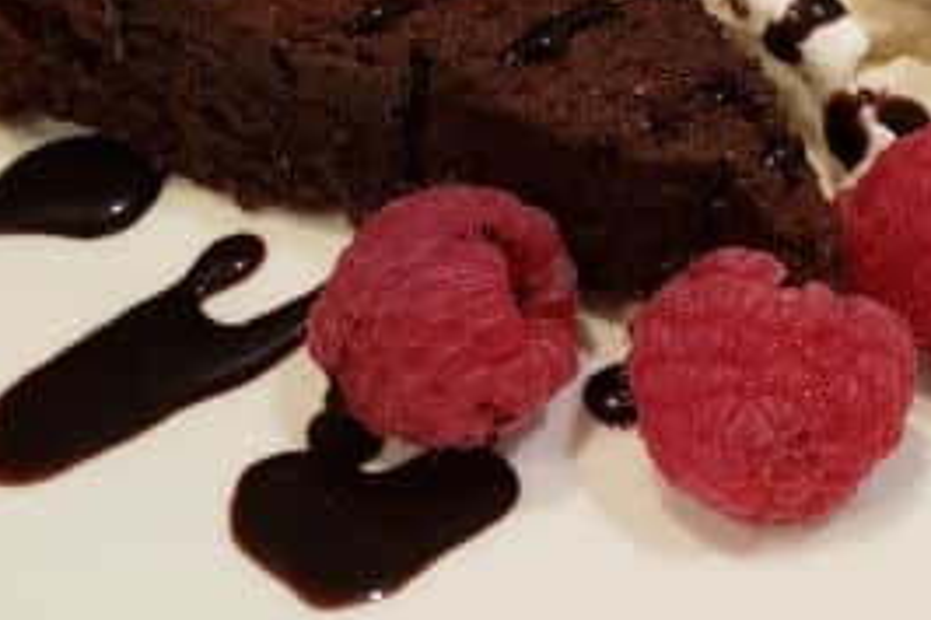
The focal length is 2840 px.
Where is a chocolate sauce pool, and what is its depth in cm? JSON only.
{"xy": [134, 373], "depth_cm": 22.5}
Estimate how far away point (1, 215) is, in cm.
23.5
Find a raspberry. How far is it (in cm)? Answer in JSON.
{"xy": [768, 387], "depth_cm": 20.9}
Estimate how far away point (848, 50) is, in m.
0.237
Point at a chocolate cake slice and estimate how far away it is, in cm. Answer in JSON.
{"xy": [376, 22], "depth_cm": 23.5}
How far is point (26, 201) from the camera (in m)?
0.237
